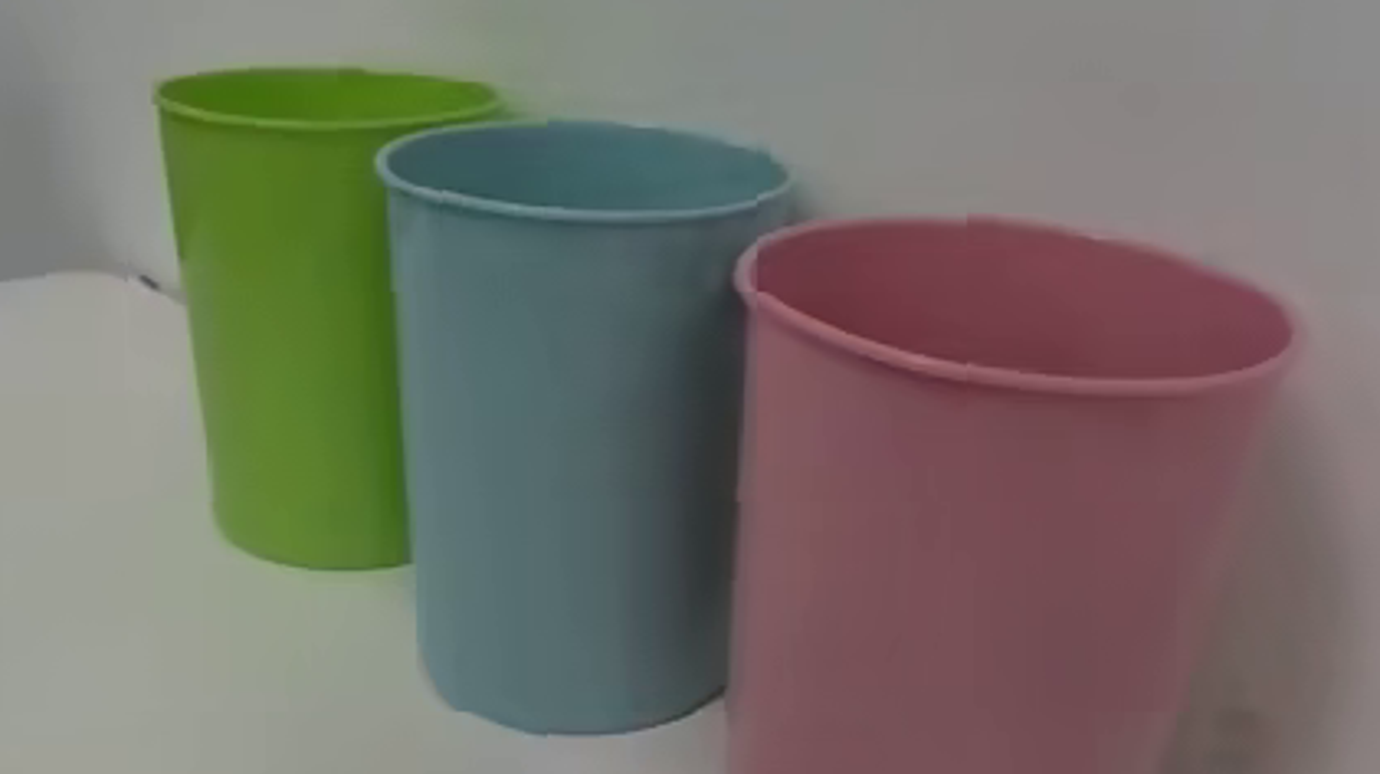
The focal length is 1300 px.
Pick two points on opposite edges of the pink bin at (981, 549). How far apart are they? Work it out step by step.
Actual size ~ 13.6 cm
Edge pixels: (742, 540), (1184, 674)
Size in the image = sqrt((1184 - 742)**2 + (674 - 540)**2) = 462 px
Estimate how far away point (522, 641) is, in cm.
51.1
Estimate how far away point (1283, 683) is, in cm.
46.3
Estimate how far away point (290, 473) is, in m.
0.613
